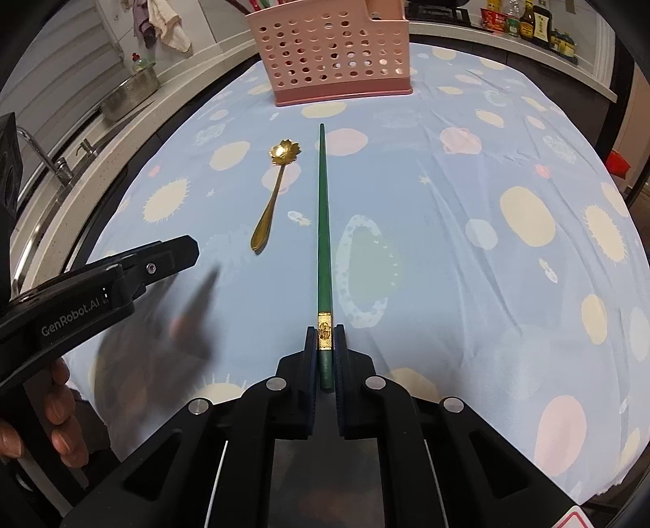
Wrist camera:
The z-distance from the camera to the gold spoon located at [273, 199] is 18.6 centimetres.
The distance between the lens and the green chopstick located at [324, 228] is 15.9 centimetres.
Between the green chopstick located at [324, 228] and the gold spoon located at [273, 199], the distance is 5.5 centimetres.
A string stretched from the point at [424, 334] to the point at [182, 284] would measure 16.4 centimetres.
